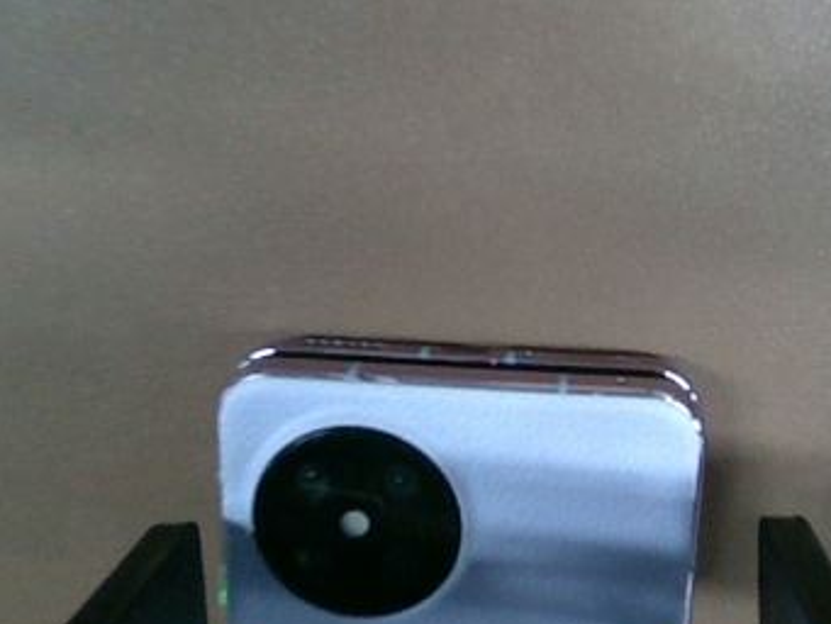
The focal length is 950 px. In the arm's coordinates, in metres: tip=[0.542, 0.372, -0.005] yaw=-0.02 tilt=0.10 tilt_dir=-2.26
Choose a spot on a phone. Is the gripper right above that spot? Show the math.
Phone: at (459, 520)
Going straight down, the gripper lands at: (482, 537)
Offset right in the picture ≈ -0.001 m
Offset up in the picture ≈ 0.013 m
Picture right, in the arm's axes = (cos(yaw), sin(yaw)) = (cos(-0.02), sin(-0.02)) = (1.000, -0.020)
Picture up, in the arm's axes = (-sin(yaw), cos(yaw)) = (0.020, 1.000)
Move = offset right · picture right + offset up · picture up = -0.001 · (1.000, -0.020) + 0.013 · (0.020, 1.000) = (-0.001, 0.013) m
Goal = tip + move = (0.542, 0.372) + (-0.001, 0.013) = (0.541, 0.385) m
Distance to move = √((-0.001)² + 0.013²) = 0.013 m
Lined up (within 0.02 m)? 0.013 < 0.02, so yes
